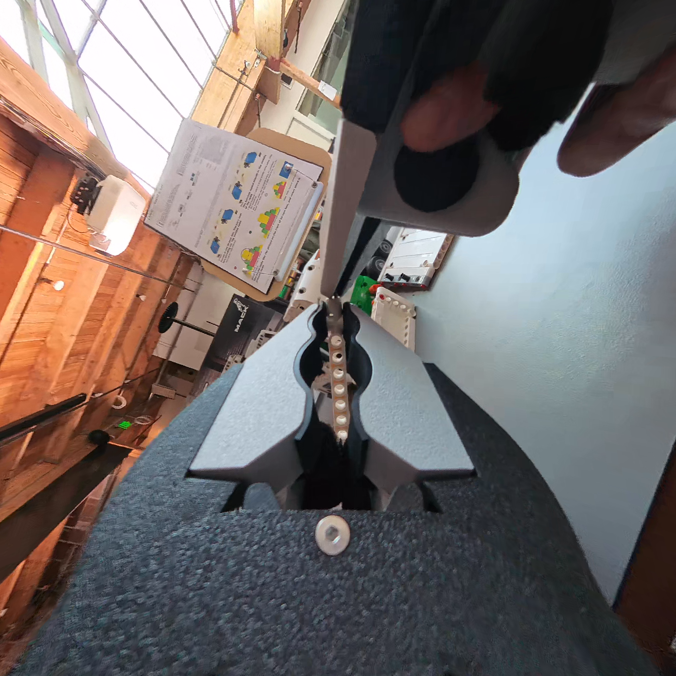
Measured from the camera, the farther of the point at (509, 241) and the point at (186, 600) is the point at (509, 241).
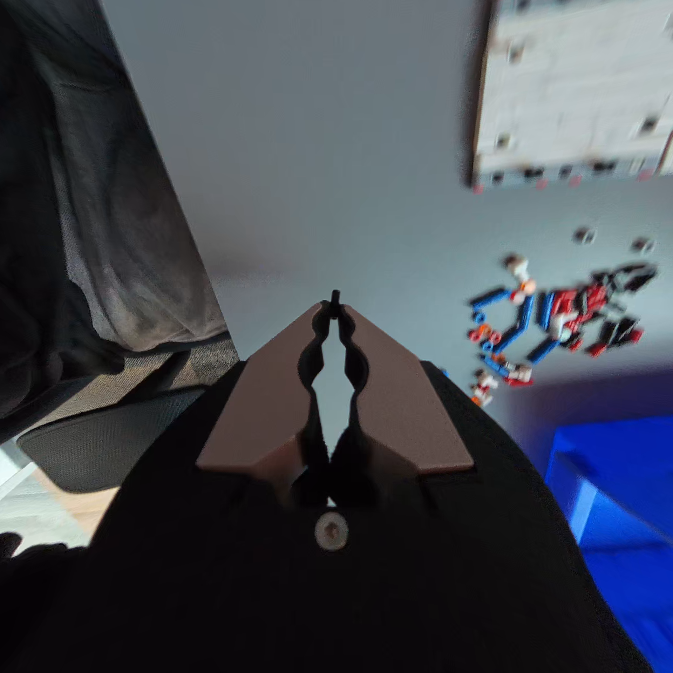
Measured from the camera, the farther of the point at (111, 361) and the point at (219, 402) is the point at (111, 361).
